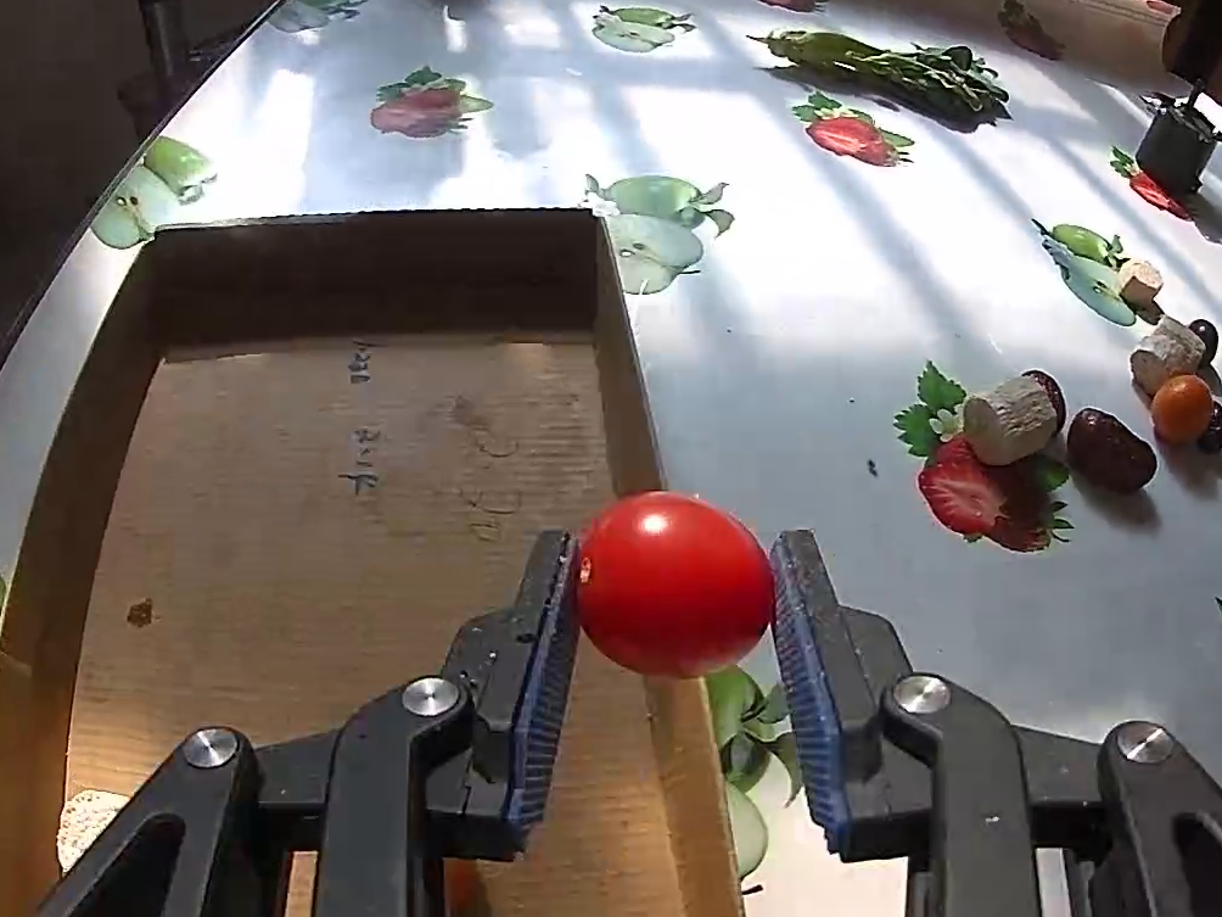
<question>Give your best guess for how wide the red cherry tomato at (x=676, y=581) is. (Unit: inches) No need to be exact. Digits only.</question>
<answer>1</answer>
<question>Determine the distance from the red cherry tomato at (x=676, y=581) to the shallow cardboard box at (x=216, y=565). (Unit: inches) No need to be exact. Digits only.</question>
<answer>7</answer>
